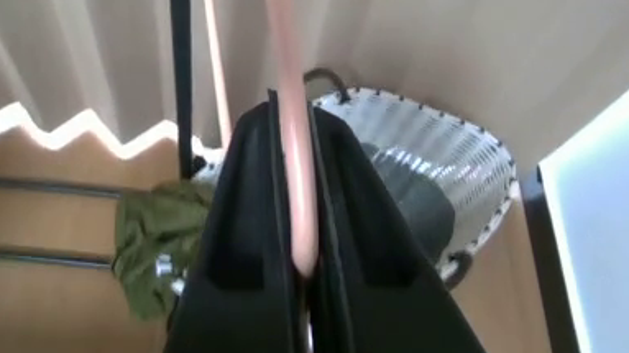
What is the depth value of point (59, 146)?
1.111 meters

Which lies at a shorter distance from the camera: point (156, 271) or point (15, 229)?
Point (156, 271)

How far from point (624, 217) is point (59, 146)?
1.128 meters

does the camera sit more than 2 meters from point (624, 217)
No

Quick one: depth of point (605, 173)?
1.069 meters

